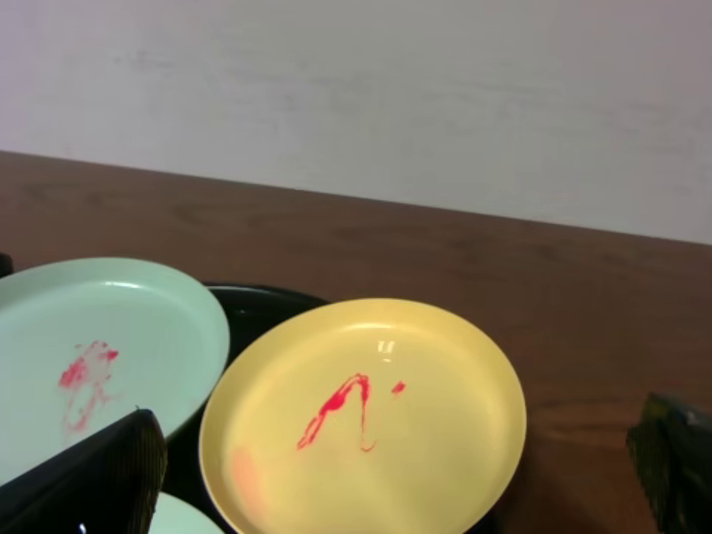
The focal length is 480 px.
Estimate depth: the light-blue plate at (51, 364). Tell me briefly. Estimated at 32.3cm.
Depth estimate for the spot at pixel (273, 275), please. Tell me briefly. Depth: 46.6cm.
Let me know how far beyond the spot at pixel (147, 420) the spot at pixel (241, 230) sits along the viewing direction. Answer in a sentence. Depth difference is 44.5cm.
